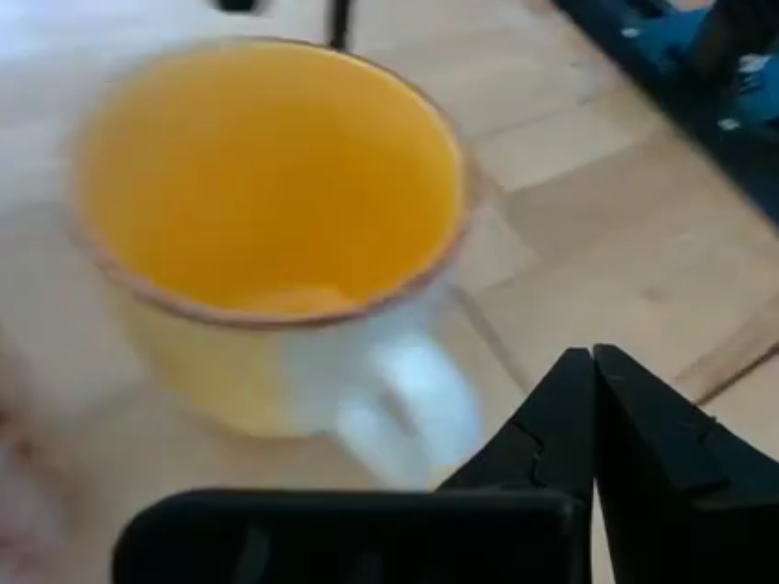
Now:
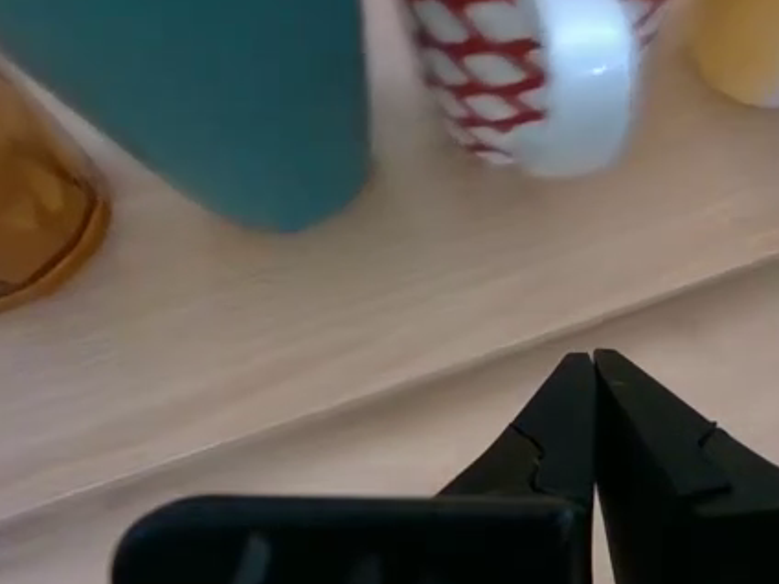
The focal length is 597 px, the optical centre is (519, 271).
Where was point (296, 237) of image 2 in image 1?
out of view
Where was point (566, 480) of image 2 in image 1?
on the gripper
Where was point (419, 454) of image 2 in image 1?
out of view
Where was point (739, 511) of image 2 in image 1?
on the gripper
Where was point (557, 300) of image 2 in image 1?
out of view
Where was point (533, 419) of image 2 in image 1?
on the gripper
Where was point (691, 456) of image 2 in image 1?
on the gripper
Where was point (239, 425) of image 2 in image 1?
out of view
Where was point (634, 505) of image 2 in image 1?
on the gripper
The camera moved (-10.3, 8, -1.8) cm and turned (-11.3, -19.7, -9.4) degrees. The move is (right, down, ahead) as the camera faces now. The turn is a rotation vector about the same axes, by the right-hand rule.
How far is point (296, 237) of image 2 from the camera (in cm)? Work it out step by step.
In image 1: out of view, so can't triangulate
Depth ≈ 19.8 cm
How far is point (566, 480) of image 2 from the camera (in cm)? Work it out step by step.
In image 1: it moves with the camera, so can't triangulate
Depth ≈ 6.1 cm
